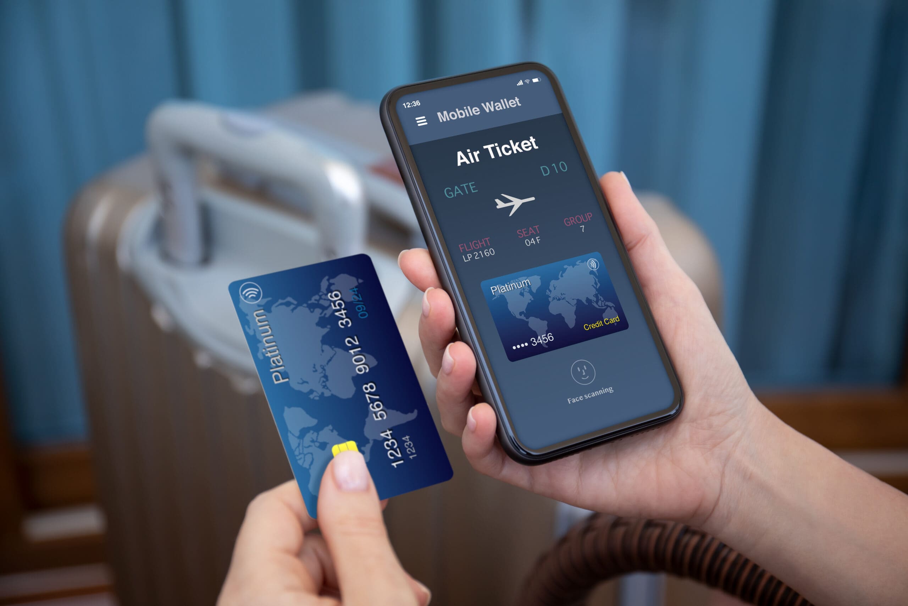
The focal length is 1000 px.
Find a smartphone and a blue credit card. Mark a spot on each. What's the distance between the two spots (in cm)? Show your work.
Smartphone: at (530, 259), depth ~ 37.4 cm
Blue credit card: at (339, 376), depth ~ 34.7 cm
Gap in the image plane ~ 8.0 cm
Depth gap = 37.4 - 34.7 = 2.7 cm
Straight-line distance = sqrt(gap in the image plane**2 + depth gap**2) = sqrt(8.0**2 + 2.7**2) = 8.4 cm
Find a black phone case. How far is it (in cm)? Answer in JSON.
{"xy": [460, 301], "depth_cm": 36.3}
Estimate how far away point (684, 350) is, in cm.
38.6
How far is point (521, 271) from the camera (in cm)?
37.2
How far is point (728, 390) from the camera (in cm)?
38.9
